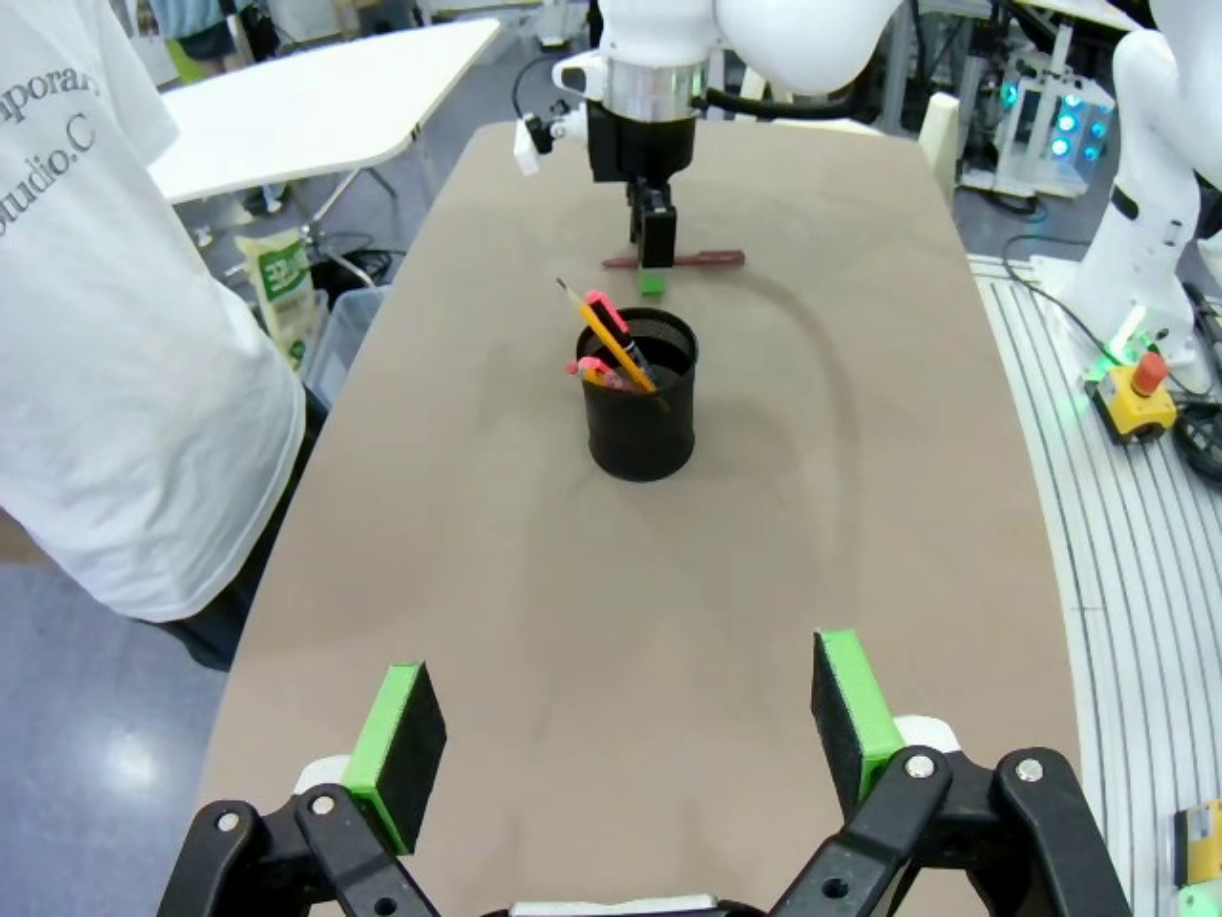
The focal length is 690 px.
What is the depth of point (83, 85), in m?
0.366
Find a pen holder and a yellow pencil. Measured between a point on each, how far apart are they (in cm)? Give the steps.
Pen holder: pixel (642, 438), depth ≈ 47.6 cm
Yellow pencil: pixel (634, 371), depth ≈ 44.9 cm
Gap in the image plane ≈ 4.3 cm
Depth gap = 47.6 − 44.9 = 2.7 cm
Distance = √(gap in the image plane² + depth gap²) = √(4.3² + 2.7²) = 5.1 cm
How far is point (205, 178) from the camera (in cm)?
91.5
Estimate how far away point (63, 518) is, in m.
0.483
